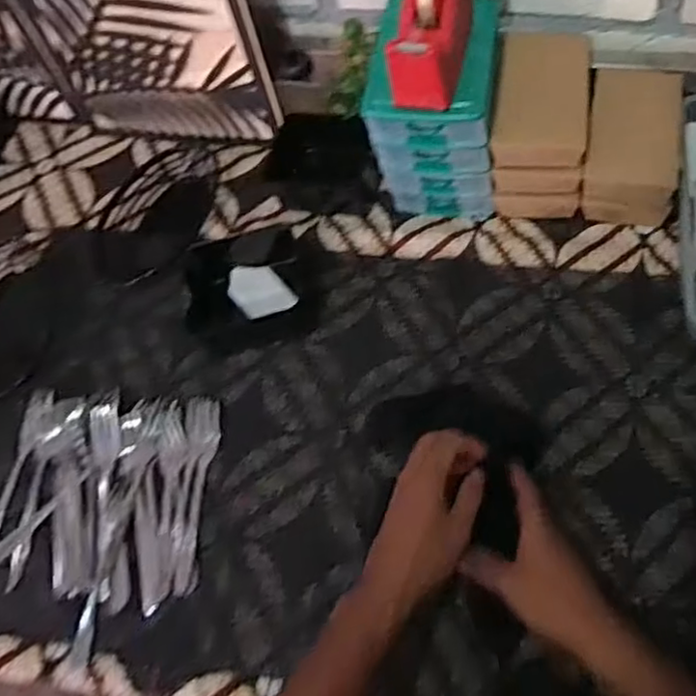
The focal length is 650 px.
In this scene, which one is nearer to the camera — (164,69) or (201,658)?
(201,658)

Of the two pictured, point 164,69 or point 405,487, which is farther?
point 164,69

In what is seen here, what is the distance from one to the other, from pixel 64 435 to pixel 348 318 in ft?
1.063

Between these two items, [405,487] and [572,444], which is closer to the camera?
[405,487]

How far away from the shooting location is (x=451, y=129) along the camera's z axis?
67.6cm

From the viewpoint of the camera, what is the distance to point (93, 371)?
90.6 centimetres

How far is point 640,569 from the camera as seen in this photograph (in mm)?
645

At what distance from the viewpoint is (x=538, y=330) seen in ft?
2.465

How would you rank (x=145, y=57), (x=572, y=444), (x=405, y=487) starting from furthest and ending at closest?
1. (x=145, y=57)
2. (x=572, y=444)
3. (x=405, y=487)

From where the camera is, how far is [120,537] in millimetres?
788

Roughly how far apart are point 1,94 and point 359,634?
92.4cm

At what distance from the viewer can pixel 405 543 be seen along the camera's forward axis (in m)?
0.570

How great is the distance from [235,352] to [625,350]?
0.455 metres

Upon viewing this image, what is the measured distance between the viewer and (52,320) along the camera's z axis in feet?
3.010

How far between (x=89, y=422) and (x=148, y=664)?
0.244 meters

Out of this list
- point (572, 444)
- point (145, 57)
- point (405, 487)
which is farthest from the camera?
point (145, 57)

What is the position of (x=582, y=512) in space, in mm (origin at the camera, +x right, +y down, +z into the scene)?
(245, 159, 677)

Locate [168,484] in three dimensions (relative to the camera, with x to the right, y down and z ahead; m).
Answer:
(-0.169, 0.125, 0.806)

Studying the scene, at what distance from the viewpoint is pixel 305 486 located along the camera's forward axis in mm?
769

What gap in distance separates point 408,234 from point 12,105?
2.108 feet

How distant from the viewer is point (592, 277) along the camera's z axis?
75.8 centimetres

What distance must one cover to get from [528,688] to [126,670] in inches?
14.64

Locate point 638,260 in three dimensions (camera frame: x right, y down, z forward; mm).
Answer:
(365, -108, 752)
